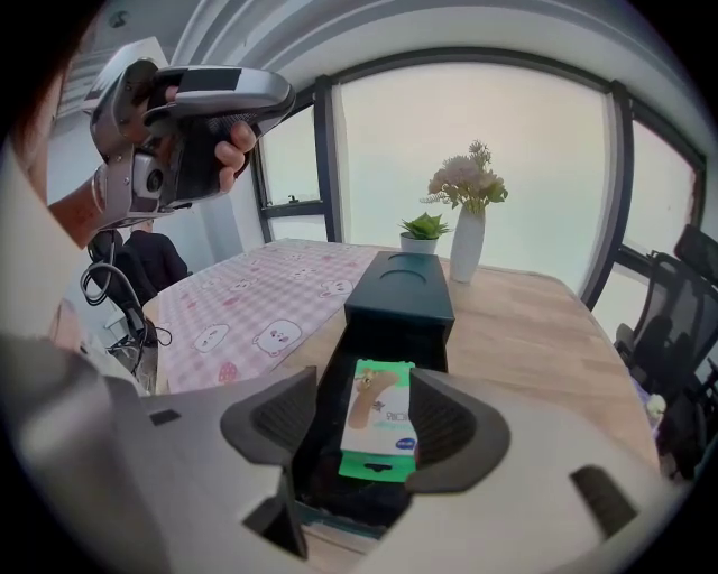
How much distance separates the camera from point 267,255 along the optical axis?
2.330 feet

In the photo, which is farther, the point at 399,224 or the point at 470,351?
the point at 399,224

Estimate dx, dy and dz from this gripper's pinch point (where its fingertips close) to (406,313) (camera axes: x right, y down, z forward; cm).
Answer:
(6.7, -1.8, 11.3)

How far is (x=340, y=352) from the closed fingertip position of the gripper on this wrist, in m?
0.099

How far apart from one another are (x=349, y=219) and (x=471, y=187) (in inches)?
39.44

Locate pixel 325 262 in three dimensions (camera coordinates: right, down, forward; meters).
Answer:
(-0.124, -0.084, 0.579)

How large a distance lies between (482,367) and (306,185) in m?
1.481

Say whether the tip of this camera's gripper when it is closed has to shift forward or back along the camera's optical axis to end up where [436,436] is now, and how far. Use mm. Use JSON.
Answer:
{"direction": "back", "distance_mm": 44}

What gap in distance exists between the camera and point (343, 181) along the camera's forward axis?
104.4 centimetres

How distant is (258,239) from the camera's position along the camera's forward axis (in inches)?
62.71

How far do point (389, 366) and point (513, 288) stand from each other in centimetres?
43.4

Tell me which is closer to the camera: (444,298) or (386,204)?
(444,298)

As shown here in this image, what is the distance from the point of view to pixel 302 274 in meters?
0.507

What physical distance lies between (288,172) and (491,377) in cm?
170.4

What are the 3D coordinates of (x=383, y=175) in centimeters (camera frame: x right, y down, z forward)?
(13.2, -68.3, 92.4)

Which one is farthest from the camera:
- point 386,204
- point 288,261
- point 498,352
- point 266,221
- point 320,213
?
point 266,221

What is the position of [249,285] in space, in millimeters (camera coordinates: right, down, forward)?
(-340, -5, 462)

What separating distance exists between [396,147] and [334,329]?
1.041m

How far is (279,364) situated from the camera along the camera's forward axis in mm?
232

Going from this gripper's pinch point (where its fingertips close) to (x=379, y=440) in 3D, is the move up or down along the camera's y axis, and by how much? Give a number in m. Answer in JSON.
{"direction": "down", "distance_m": 0.088}

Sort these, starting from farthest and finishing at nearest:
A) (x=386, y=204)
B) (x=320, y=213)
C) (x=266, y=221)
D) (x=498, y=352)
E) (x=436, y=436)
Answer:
1. (x=266, y=221)
2. (x=320, y=213)
3. (x=386, y=204)
4. (x=498, y=352)
5. (x=436, y=436)

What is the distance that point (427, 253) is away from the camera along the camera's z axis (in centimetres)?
42.9

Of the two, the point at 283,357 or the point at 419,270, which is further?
the point at 419,270

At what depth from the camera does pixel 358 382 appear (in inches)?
7.06

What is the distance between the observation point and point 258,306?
1.203 ft

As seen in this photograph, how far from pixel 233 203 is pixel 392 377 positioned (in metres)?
1.862

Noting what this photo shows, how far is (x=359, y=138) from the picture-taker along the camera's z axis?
0.866 metres
